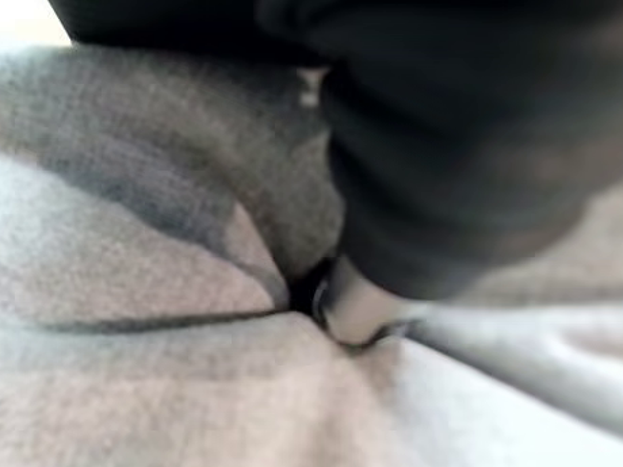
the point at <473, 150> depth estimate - 2.5 inches
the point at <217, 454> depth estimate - 3.4 inches
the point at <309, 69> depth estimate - 3.8 inches
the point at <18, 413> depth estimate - 3.0 inches
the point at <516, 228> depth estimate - 3.0 inches
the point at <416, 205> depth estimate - 2.9 inches
